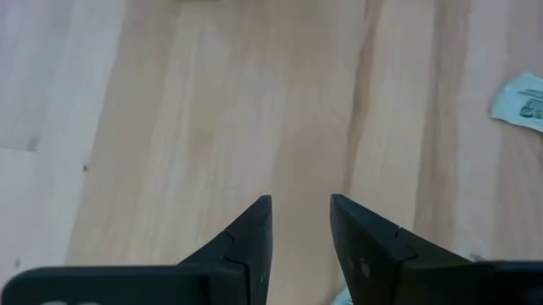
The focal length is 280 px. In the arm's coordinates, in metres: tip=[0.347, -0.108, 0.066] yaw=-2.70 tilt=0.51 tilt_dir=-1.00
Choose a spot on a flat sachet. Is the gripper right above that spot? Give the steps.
Flat sachet: pixel (518, 100)
Where the gripper would land: (297, 201)
Error right in the image ~ 0.138 m
Error up in the image ~ 0.062 m
Image right, in the arm's axes = (cos(yaw), sin(yaw)) = (cos(-2.70), sin(-2.70)) = (-0.904, -0.427)
Image up, in the arm's axes = (-sin(yaw), cos(yaw)) = (0.427, -0.904)
Move = error right * image right + error up * image up = 0.138 * (-0.904, -0.427) + 0.062 * (0.427, -0.904) = (-0.098, -0.115) m
Target = tip + move = (0.347, -0.108) + (-0.098, -0.115) = (0.249, -0.223) m
Distance to move = sqrt((-0.098)**2 + (-0.115)**2) = 0.151 m
Lined up (within 0.02 m)? 0.151 >= 0.02, so no
